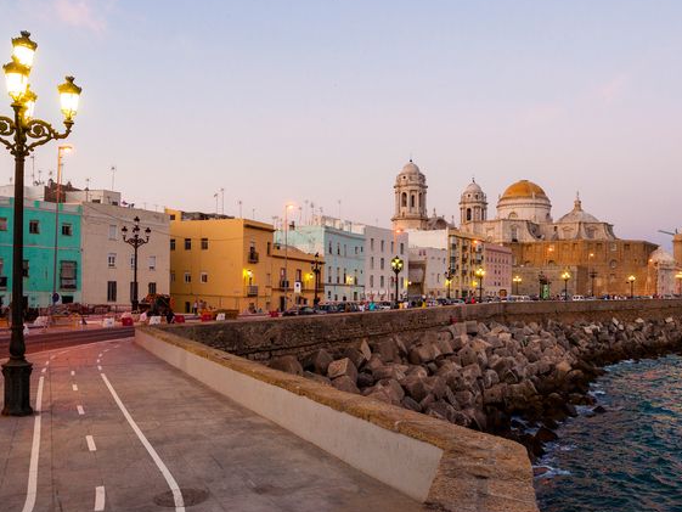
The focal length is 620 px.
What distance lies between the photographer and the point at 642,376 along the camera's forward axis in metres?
43.9

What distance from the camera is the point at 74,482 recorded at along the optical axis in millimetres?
8482

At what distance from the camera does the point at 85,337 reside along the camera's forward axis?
1305 inches

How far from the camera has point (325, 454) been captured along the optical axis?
32.2 ft

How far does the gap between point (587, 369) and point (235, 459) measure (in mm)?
38840

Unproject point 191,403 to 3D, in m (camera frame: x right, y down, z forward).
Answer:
(-3.36, 3.31, 14.07)

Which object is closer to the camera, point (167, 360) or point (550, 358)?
point (167, 360)

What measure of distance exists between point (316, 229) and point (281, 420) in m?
65.0

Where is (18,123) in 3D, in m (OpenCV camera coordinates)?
(-6.43, -2.64, 12.53)

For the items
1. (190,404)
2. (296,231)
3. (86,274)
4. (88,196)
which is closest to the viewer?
(190,404)

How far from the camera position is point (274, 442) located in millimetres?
10559

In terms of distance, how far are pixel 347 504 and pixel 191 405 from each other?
7.05 metres

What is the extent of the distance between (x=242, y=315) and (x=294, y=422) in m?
45.0

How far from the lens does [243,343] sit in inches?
1095

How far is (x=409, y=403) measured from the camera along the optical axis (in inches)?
870

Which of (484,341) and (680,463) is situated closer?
(680,463)

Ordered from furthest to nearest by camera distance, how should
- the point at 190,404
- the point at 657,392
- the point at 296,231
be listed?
the point at 296,231, the point at 657,392, the point at 190,404

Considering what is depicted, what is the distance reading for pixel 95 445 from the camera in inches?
409

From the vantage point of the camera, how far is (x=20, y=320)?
12552mm

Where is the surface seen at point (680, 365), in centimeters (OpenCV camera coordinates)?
(2791, 901, 5113)

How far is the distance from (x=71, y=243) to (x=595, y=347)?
152ft

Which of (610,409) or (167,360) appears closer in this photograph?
(167,360)

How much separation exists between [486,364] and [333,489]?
27.5m
